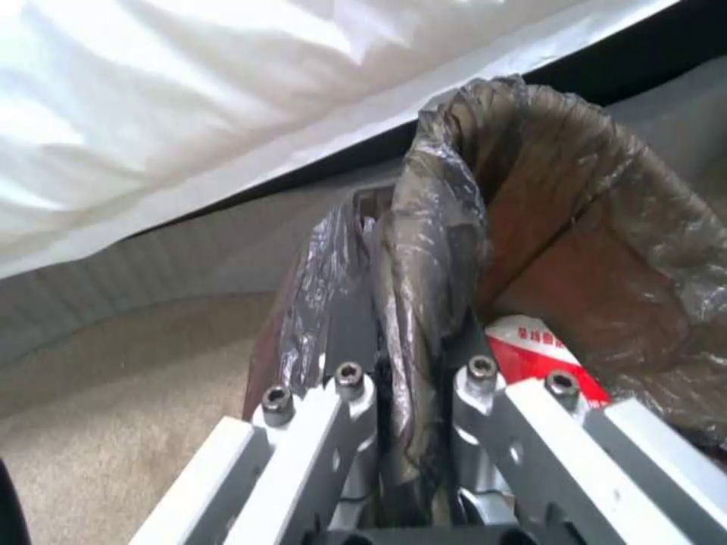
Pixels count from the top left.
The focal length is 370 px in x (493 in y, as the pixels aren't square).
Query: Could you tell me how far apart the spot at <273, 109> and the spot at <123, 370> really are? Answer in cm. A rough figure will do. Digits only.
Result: 53
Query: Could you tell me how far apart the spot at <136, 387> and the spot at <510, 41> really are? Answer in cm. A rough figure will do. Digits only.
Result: 65
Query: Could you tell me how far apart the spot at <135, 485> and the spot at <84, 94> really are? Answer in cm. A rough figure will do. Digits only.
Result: 44
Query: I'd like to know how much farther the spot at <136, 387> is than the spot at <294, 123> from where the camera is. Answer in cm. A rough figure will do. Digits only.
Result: 30
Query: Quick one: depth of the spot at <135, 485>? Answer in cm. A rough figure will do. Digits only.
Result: 53
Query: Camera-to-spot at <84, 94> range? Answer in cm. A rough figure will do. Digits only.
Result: 27
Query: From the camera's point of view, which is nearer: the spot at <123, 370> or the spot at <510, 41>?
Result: spot at <510, 41>
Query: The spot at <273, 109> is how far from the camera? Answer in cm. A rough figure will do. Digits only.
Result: 29
